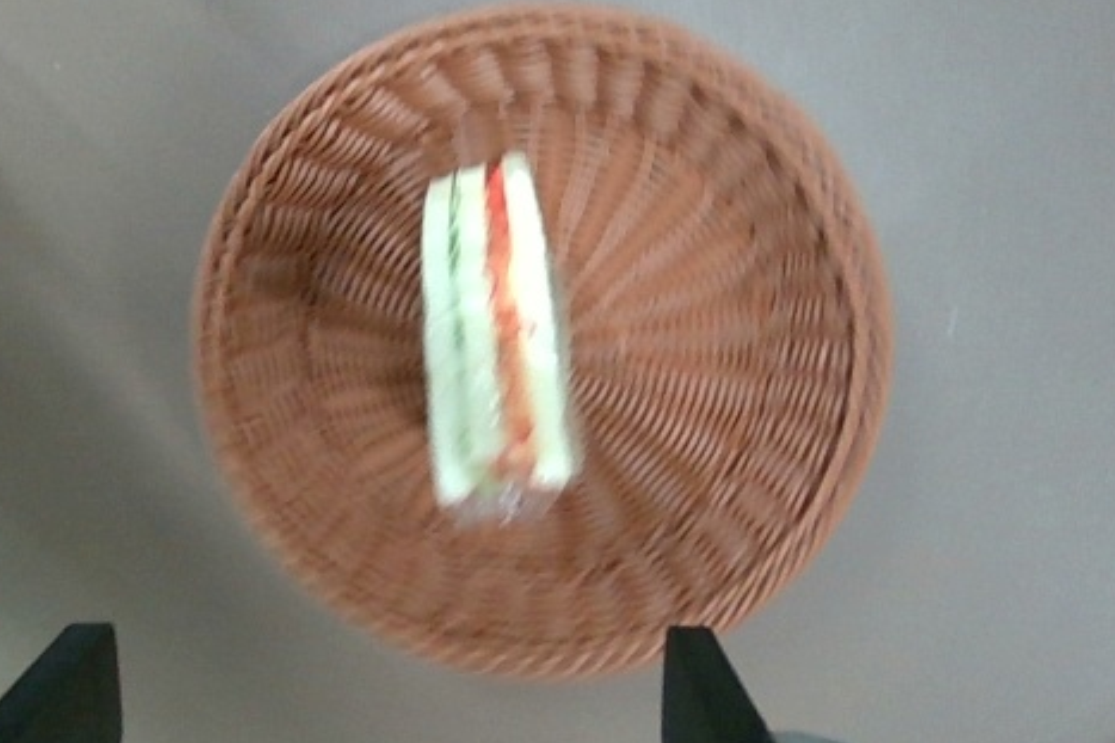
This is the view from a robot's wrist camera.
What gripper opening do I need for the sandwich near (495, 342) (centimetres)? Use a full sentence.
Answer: In reality, the sandwich near (495, 342) is 5.5 centimetres wide.
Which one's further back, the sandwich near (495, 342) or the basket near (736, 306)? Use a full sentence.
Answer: Measured from the camera, the farther of the sandwich near (495, 342) and the basket near (736, 306) is the basket.
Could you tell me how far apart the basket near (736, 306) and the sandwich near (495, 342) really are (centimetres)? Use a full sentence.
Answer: The 3D distance between the basket near (736, 306) and the sandwich near (495, 342) comes to 13.1 centimetres.
